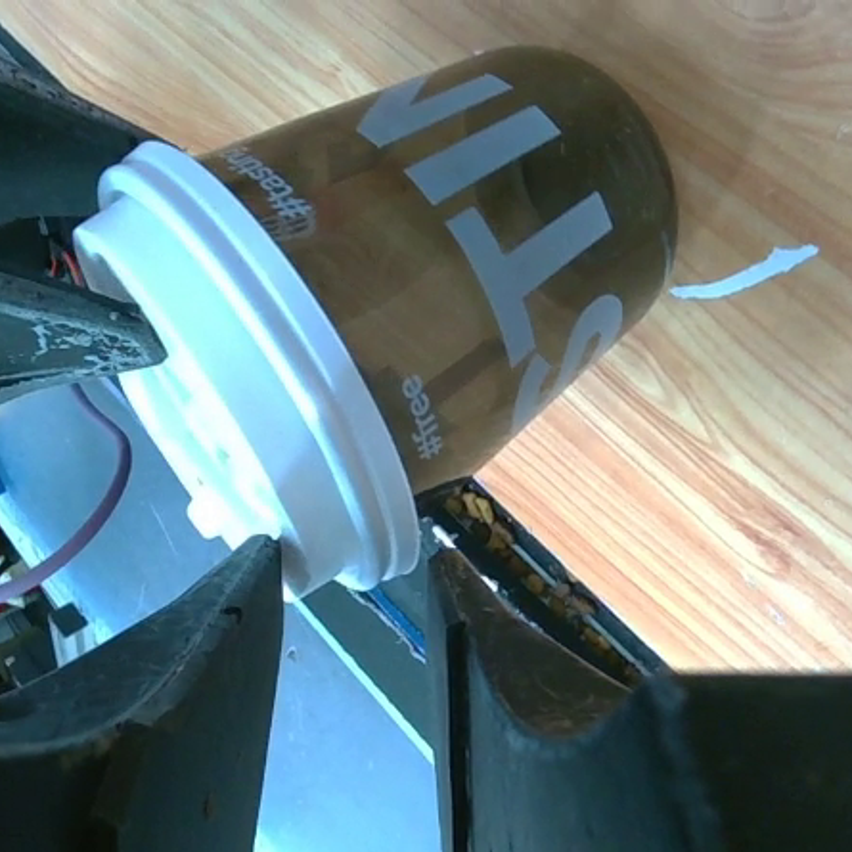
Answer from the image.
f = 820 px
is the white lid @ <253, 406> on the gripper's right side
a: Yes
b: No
b: No

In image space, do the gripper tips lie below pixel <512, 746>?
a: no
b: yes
a: no

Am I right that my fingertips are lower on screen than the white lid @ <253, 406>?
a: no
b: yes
b: yes

